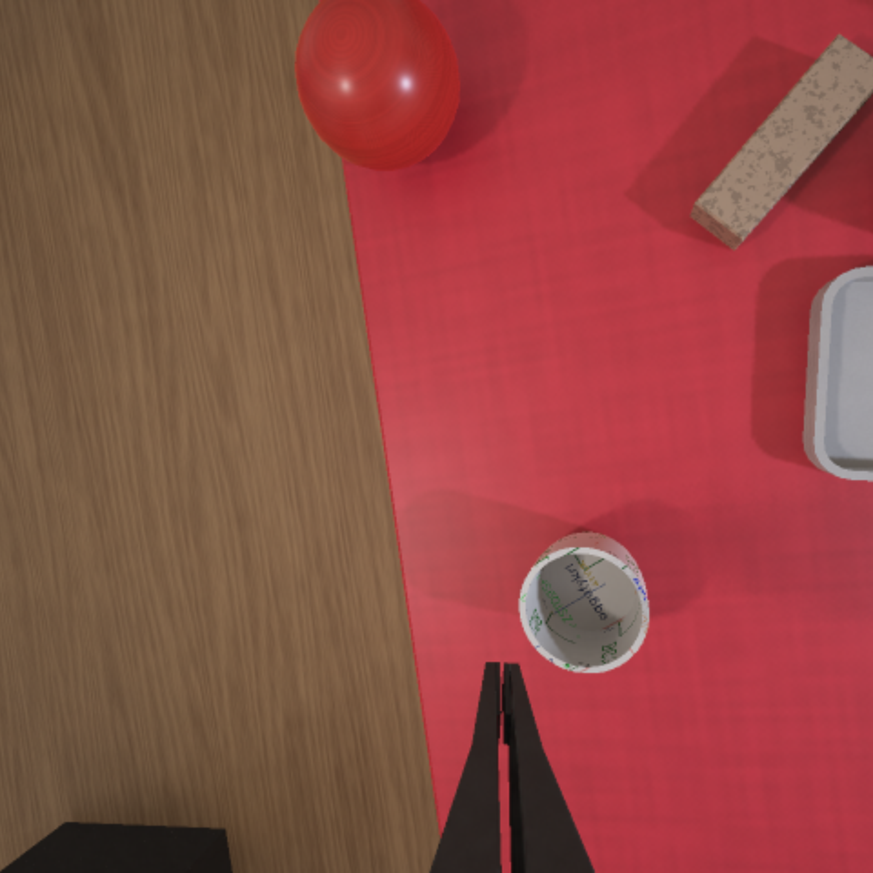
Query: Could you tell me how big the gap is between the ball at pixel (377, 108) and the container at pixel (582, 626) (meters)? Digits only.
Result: 0.146
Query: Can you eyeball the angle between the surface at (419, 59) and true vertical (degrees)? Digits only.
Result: 39
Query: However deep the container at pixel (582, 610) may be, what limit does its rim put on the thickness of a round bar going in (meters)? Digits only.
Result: 0.039
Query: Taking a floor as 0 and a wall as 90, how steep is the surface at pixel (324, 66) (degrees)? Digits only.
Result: 22
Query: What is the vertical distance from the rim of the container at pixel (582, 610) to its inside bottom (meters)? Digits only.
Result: 0.028
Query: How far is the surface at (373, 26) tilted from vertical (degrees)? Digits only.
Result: 68
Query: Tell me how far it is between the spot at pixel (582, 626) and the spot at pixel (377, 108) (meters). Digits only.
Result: 0.195
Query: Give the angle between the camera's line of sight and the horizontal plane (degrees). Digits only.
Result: 71
